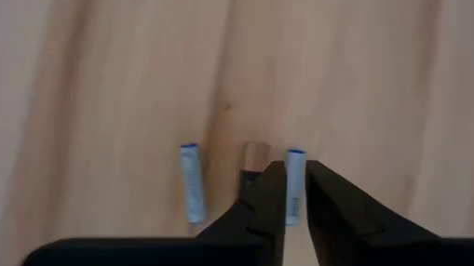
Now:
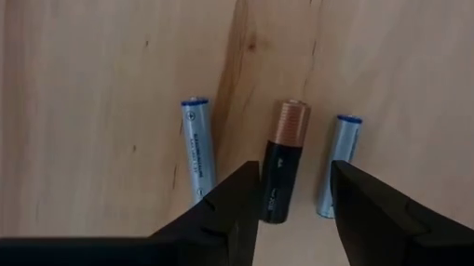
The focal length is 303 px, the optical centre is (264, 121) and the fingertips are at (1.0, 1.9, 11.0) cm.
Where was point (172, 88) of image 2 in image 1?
[171, 139]
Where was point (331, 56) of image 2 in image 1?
[280, 110]
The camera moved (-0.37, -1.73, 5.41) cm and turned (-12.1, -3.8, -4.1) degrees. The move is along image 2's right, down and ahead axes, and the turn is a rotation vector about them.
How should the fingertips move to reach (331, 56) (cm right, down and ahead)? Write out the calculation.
In image 1: (280, 110)
Lens distortion: small
Without the rotation = (280, 110) rotated by (12.1, 3.8, 4.1) degrees = (304, 46)
Parallax in x = 304 - 331 = -27 px
Pixels from centre = 304 - 264 = 40 px
Depth = (focal length * move right - pixels from centre * move ahead) / parallax = (303 * (-0.37) - 40 * 5.41) / (-27) = (-112.11 - 216.4) / (-27) = -328.51 / (-27) = 12.2 cm
Right of the camera = (x - centre x) * depth / focal length = (331 - 264) * 12.2 / 303 = 2.7 cm
Down from the camera = (y - centre y) * depth / focal length = (56 - 121) * 12.2 / 303 = -2.6 cm
From the fingertips = (right, down, depth) - fingertips = (2.7, -2.6, 12.2) - (1.0, 1.9, 11.0) = (1.7, -4.5, 1.2) cm
Between the fingers? no
